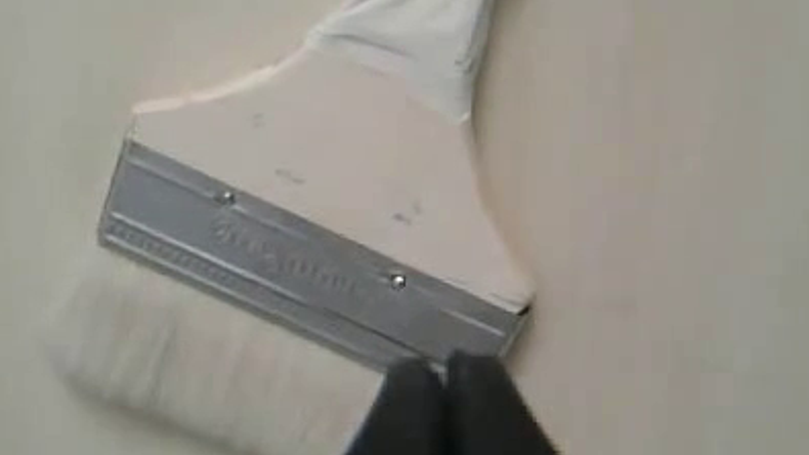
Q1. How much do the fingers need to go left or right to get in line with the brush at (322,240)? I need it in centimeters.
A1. left 2.5cm

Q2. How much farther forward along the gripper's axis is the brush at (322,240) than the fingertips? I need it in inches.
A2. 3.7in

